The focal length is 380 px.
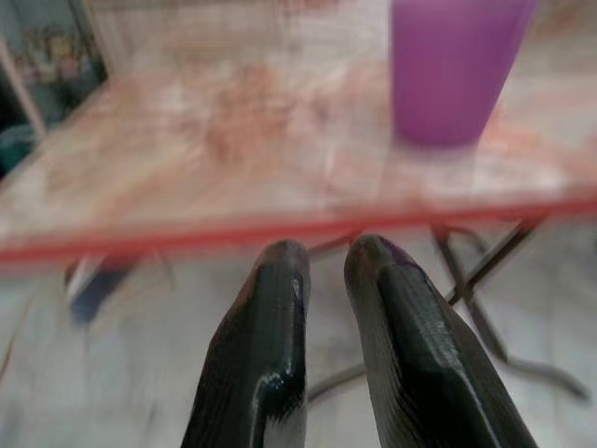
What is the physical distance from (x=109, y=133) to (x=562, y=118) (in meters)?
0.32

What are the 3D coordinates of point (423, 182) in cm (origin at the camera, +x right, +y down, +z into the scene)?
(6.6, -2.2, 20.3)

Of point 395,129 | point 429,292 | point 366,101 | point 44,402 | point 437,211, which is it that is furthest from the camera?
point 44,402

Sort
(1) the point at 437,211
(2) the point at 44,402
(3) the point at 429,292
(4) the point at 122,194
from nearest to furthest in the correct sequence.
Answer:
(3) the point at 429,292
(1) the point at 437,211
(4) the point at 122,194
(2) the point at 44,402

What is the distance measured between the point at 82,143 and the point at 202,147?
0.09 m

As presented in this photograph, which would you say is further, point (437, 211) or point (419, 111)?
point (419, 111)

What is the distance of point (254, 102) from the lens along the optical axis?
1.017 ft

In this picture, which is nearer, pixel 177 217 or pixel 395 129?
pixel 177 217

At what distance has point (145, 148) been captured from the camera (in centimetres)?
25.1

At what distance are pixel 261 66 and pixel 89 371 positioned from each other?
85.5 cm

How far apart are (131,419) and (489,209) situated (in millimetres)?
889

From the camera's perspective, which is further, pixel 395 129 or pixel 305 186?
pixel 395 129

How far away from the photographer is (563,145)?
236 millimetres

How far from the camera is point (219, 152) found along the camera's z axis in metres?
0.24

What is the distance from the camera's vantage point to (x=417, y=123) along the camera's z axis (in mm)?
216

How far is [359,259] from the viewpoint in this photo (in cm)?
9.0

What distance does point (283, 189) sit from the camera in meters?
0.20

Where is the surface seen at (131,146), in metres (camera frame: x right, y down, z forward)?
(-0.114, -0.052, 0.256)

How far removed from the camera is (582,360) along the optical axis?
2.858 feet

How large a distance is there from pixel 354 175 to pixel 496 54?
92 mm

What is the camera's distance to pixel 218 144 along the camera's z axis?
0.25m

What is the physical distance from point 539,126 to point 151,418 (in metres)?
0.89

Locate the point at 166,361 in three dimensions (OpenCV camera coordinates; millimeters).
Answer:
(-322, 332, 908)
